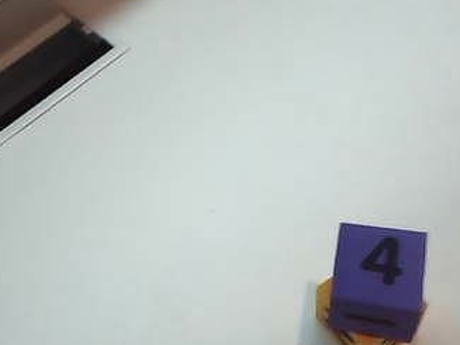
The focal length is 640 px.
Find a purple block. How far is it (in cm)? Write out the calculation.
Location: (380, 262)
Opposite edges: (373, 334), (385, 228)
Apparent size = sqrt((385 - 373)^2 + (334 - 228)^2) = 107 px
True size ≈ 6.5 cm
Distance = focal length * true size / apparent size = 640 * 6.5 / 107 = 38.9 cm
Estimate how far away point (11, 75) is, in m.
0.651
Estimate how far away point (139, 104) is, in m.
0.602
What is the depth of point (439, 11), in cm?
60.8
